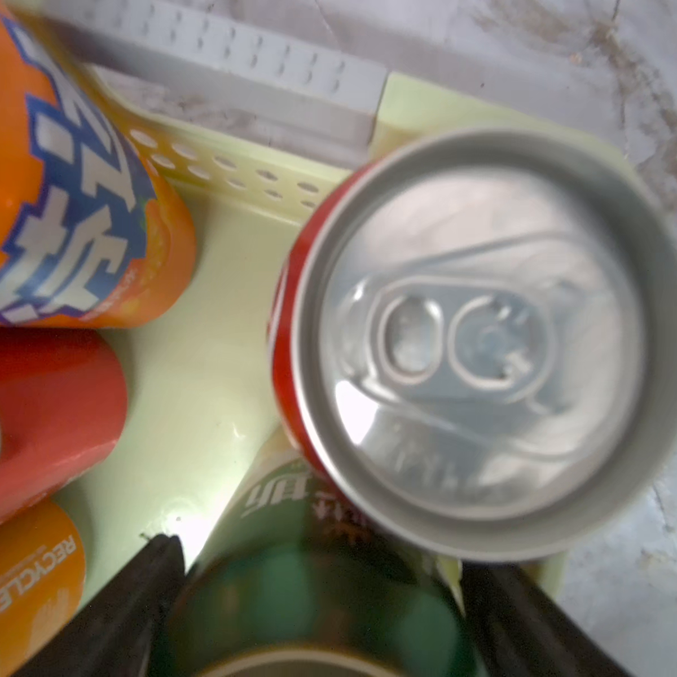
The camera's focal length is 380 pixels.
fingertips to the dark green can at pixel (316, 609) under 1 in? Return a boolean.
false
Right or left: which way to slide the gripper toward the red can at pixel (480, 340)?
right
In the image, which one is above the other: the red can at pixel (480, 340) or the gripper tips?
the red can at pixel (480, 340)
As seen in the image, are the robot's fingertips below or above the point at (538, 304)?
below
